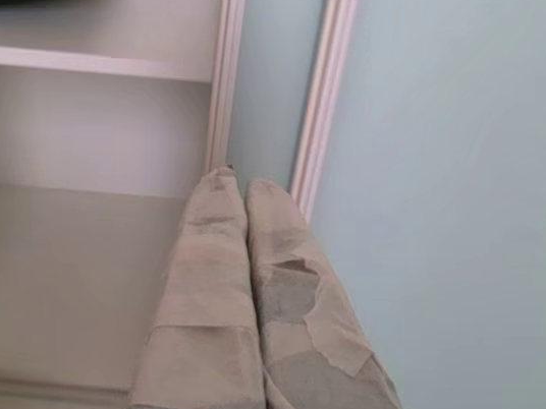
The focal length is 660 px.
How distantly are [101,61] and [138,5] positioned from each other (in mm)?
174

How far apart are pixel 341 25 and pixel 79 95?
0.706 metres

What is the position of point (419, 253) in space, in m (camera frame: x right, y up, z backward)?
(0.141, -0.050, -0.670)

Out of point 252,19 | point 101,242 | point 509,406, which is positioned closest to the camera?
point 252,19

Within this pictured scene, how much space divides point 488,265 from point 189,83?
2.078 ft

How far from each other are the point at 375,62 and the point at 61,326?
614 millimetres

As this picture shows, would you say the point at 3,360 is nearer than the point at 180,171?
Yes

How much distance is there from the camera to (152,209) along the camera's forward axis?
1.219 metres

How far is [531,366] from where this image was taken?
76.6cm

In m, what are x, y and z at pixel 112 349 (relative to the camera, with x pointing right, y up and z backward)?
(-0.230, -0.208, -0.908)

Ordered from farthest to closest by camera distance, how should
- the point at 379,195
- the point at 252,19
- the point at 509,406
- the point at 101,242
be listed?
1. the point at 101,242
2. the point at 509,406
3. the point at 379,195
4. the point at 252,19

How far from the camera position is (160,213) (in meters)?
1.209

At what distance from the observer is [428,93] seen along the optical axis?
1.901 ft

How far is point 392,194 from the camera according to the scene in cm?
63.1

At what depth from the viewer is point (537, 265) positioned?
68.8cm

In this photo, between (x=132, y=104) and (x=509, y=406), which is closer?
(x=509, y=406)

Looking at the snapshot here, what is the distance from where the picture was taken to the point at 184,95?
3.736 feet

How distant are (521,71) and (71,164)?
0.848m

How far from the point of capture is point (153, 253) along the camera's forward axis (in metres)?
1.108

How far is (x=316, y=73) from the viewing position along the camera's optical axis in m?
0.558

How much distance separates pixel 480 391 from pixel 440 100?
0.375 m

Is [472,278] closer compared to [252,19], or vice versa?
[252,19]

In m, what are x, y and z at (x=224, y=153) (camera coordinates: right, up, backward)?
(-0.045, 0.046, -0.592)
